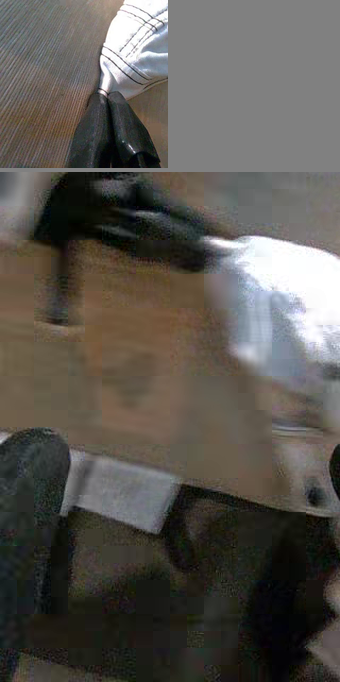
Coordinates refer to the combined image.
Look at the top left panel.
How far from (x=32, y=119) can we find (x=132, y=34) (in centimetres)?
8.7

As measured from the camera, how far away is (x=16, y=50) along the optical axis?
0.077 m

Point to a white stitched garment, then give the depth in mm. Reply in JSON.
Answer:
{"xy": [149, 41], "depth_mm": 98}

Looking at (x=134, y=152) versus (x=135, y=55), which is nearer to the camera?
(x=134, y=152)

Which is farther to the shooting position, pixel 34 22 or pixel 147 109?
pixel 147 109

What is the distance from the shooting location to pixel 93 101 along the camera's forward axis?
85mm

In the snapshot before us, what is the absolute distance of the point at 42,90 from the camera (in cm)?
7.9

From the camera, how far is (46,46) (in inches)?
3.39

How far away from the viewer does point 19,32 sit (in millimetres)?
80

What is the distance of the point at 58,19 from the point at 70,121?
6.6cm

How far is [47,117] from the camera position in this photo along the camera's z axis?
0.256 feet

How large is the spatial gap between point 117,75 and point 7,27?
0.072 metres

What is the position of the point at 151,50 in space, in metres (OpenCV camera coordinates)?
(0.050, -0.024, 0.102)

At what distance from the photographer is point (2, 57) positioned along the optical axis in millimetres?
72

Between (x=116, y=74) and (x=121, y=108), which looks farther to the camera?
(x=116, y=74)

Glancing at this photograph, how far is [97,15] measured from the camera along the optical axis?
0.118 meters

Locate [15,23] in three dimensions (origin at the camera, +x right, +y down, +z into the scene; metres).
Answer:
(-0.037, -0.033, 0.080)

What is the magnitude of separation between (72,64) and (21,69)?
1.24 inches
